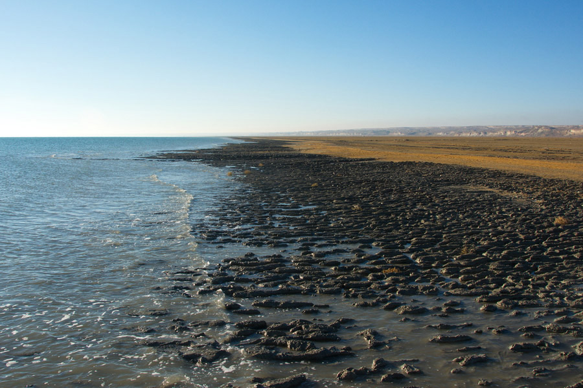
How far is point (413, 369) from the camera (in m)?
6.797
